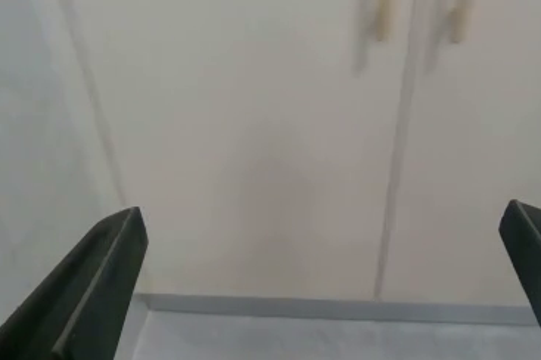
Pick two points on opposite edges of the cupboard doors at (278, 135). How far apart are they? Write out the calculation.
Actual size ≈ 37.2 cm
Endpoints: (112, 135), (394, 135)
Size in the image = 394 - 112 = 282 px
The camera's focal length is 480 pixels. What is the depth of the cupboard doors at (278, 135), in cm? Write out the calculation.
Distance = focal length * actual size / size in the image = 480 * 37.2 / 282 = 63.3 cm
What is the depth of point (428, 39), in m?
0.53
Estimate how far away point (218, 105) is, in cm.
60.0
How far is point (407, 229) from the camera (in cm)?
71.3
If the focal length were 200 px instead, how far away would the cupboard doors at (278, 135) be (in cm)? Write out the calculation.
Distance = focal length * actual size / size in the image = 200 * 37.2 / 282 = 26.4 cm
